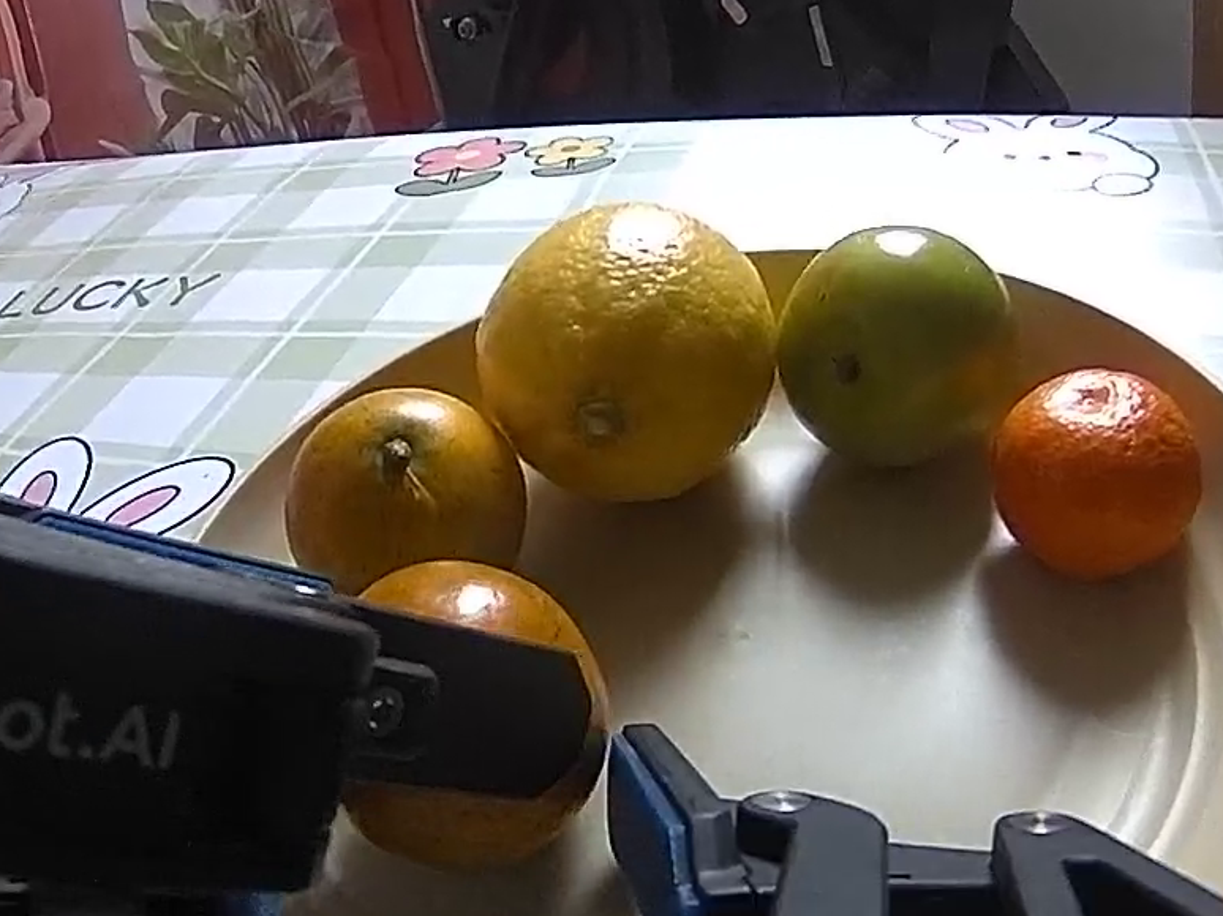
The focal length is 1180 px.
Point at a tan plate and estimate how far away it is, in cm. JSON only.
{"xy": [824, 627], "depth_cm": 19.1}
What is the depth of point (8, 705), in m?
0.060
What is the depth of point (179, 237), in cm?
41.9
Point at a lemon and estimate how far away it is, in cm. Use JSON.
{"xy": [631, 327], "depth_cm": 19.6}
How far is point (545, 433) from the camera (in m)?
0.202
